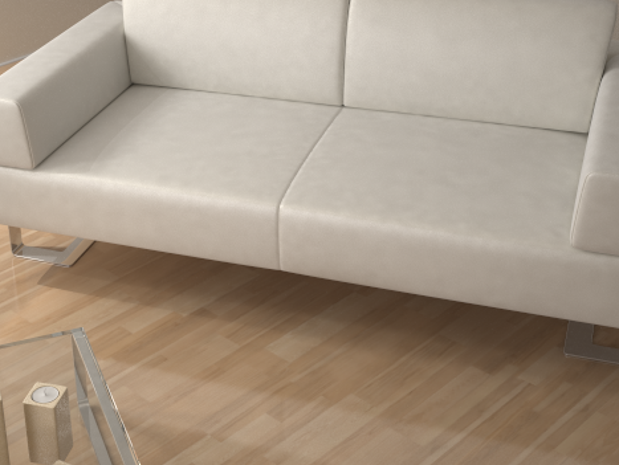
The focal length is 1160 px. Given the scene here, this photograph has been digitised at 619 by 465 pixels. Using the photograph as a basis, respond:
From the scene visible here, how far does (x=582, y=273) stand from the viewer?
2.76 metres

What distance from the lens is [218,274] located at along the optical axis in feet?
11.0

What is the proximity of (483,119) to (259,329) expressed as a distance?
33.8 inches

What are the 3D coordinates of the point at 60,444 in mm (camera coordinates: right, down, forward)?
(-474, 399, 2263)

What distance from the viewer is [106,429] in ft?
7.79

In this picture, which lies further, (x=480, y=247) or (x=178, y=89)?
(x=178, y=89)

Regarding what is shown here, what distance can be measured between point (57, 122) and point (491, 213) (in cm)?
120

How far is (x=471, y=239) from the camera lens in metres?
2.81

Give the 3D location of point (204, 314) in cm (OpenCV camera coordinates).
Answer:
(-28, 22, 319)

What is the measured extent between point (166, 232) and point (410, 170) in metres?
0.65

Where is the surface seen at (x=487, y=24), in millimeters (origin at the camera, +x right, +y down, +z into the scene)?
(492, -574, 3225)

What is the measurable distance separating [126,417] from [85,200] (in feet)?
1.99

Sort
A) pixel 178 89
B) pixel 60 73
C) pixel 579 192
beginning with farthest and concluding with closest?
pixel 178 89
pixel 60 73
pixel 579 192

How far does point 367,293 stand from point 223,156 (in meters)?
0.56

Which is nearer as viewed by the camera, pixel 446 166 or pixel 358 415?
pixel 358 415

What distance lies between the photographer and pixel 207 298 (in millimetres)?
3258

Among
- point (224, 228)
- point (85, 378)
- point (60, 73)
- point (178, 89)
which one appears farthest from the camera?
point (178, 89)

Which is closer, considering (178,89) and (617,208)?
(617,208)

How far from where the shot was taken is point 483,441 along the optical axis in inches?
109

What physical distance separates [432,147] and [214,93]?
0.74 m

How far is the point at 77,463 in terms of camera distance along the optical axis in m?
2.29

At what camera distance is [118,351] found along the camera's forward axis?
304cm

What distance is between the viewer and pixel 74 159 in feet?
10.3
